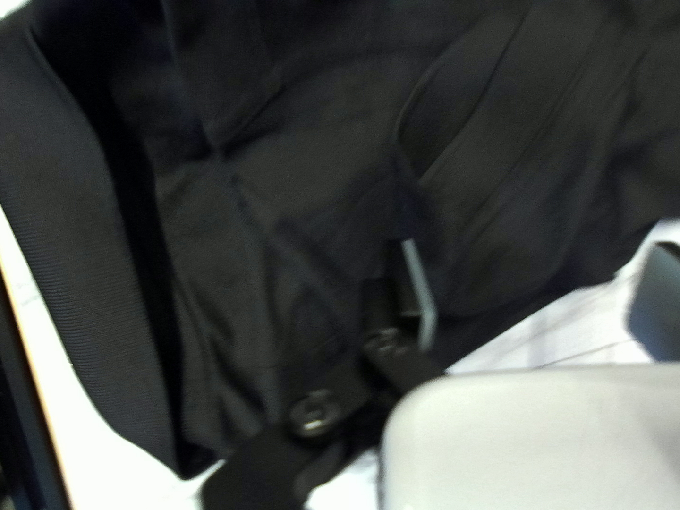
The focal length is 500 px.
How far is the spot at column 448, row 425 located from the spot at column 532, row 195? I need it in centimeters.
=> 17.9 centimeters
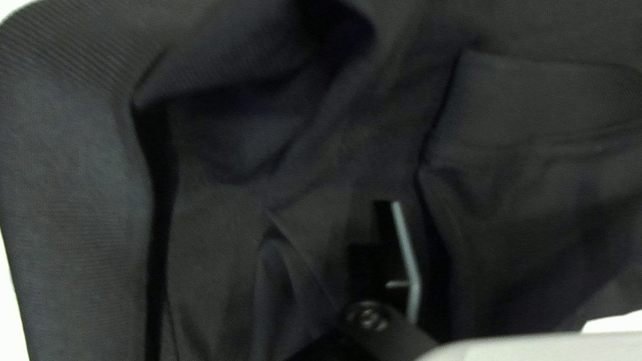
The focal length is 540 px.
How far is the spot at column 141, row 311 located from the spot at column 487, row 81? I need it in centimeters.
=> 14.4 centimeters
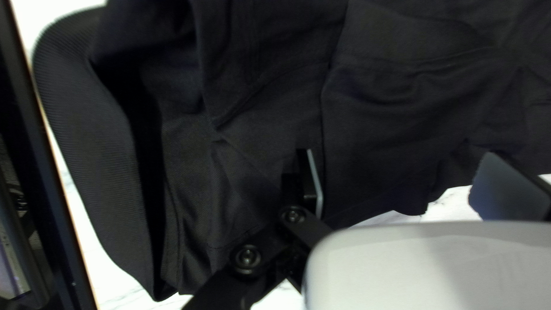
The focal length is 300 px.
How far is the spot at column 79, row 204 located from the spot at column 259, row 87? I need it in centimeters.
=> 14.2 centimeters
